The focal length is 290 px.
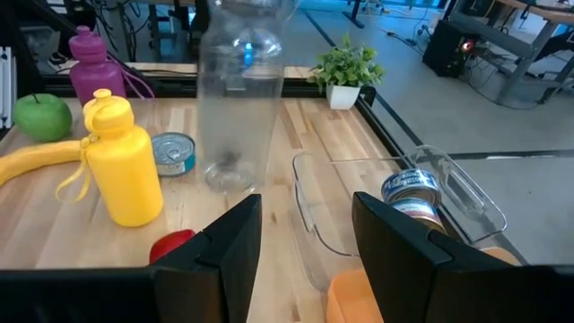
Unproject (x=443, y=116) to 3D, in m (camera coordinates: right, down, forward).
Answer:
(1.419, -0.388, 2.604)

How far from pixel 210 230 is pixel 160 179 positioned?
1.481 ft

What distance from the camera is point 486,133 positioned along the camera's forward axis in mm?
2470

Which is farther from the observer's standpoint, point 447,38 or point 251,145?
point 447,38

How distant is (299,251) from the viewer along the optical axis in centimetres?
41.5

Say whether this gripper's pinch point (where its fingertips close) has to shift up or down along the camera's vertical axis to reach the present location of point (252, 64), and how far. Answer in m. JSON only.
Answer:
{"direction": "up", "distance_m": 0.087}

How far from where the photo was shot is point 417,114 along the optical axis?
2.57 metres

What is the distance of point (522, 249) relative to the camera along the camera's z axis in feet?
5.14

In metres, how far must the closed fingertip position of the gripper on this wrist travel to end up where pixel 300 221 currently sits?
0.35

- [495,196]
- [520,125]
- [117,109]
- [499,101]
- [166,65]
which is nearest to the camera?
[117,109]

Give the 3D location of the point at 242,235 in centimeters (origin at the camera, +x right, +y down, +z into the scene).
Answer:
(-1.1, 1.9, 7.5)

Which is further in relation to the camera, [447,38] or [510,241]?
[447,38]

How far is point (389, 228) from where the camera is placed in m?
0.08

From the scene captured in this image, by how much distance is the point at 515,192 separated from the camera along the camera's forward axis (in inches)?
75.87

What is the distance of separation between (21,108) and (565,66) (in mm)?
4077

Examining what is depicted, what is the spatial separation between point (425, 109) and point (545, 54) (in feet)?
4.41

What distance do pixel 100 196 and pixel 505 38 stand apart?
3687mm

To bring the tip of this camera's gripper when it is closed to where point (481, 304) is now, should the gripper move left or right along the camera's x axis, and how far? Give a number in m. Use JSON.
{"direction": "right", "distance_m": 0.021}

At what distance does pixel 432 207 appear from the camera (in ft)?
1.32

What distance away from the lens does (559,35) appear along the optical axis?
267.1 centimetres

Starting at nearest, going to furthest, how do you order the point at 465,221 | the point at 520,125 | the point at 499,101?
1. the point at 465,221
2. the point at 520,125
3. the point at 499,101

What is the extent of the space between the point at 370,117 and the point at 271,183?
328mm

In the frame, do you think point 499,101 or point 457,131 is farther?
point 499,101

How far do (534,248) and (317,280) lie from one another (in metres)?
1.81

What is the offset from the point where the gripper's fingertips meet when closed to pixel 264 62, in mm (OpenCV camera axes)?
(-26, -89, 102)

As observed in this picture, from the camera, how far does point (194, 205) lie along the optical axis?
0.45 m

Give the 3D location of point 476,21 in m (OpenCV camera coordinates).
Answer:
(2.085, -1.507, 3.145)
